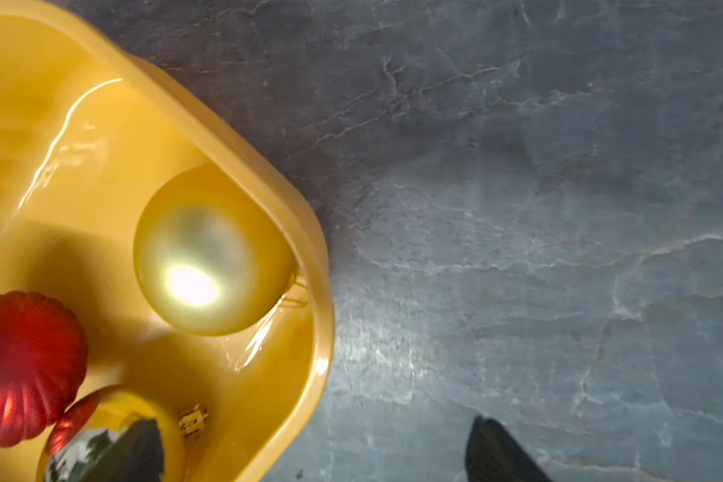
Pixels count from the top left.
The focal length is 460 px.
> Going sideways from the right border of the picture to the red ornament located at 9,355, would the path cross the gold ornament located at 213,255's horizontal position?
Yes
> Were the red ornament located at 9,355 dragged directly toward the gripper, would it drift left or right in this view?
Right
